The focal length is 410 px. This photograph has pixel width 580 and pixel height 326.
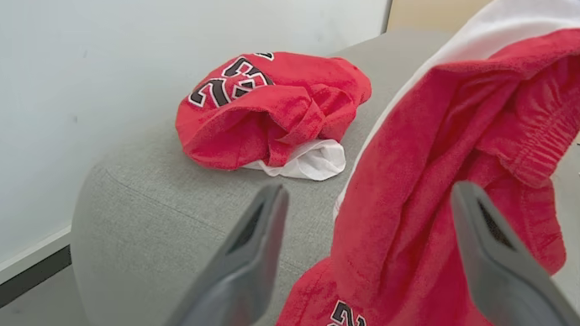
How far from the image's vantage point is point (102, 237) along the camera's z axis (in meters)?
0.456

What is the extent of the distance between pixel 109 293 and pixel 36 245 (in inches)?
12.04

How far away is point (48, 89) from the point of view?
2.082 ft

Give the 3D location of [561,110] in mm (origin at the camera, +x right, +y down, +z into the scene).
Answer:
(109, -21, 148)

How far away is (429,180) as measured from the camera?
166mm

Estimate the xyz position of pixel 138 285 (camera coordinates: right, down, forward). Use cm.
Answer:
(-15.0, 12.3, 43.9)

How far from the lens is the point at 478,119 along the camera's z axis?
154 mm

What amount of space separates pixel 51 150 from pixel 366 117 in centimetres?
47.7

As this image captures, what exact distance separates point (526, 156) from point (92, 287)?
19.25 inches

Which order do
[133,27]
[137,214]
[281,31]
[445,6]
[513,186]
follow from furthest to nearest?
[445,6] > [281,31] > [133,27] > [137,214] > [513,186]

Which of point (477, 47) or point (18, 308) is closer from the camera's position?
point (477, 47)

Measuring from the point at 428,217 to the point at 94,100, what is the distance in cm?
65.5

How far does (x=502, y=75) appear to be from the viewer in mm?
148

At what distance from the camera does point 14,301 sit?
0.697m

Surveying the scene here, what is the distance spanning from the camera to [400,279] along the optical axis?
0.181m

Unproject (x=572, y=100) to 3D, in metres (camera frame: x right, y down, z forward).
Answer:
(0.114, -0.026, 0.148)

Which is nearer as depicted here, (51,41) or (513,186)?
(513,186)

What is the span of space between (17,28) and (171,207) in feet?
1.136

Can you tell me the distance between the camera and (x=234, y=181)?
42.8cm

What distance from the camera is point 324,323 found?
12.54 inches

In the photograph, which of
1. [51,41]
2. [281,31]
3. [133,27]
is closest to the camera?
[51,41]

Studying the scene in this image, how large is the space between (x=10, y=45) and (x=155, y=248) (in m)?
0.355

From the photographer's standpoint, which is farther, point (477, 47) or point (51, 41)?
point (51, 41)
